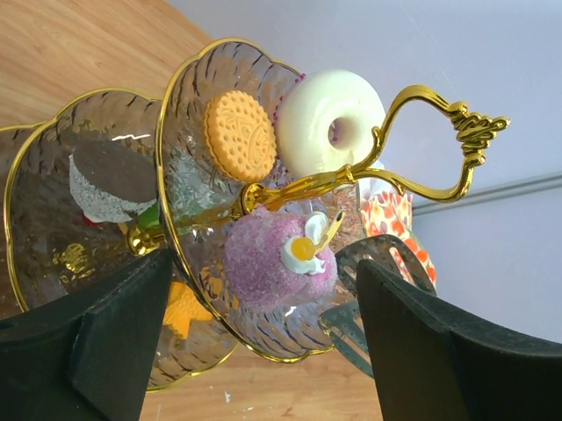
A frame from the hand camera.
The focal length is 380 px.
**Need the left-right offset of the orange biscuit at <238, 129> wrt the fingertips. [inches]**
0.5 in left

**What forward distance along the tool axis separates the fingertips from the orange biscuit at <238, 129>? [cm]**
~6.8 cm

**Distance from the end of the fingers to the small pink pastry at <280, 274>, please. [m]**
~0.016 m

